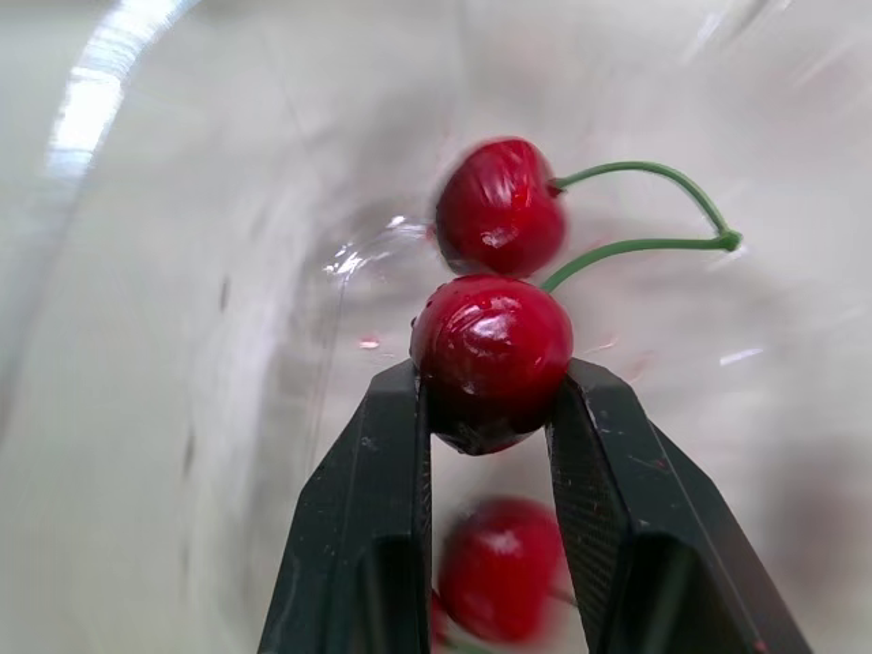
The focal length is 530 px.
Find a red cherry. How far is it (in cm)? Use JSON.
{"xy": [500, 224], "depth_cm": 11.4}
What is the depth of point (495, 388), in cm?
8.1
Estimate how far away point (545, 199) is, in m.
0.117
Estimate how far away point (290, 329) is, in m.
0.149
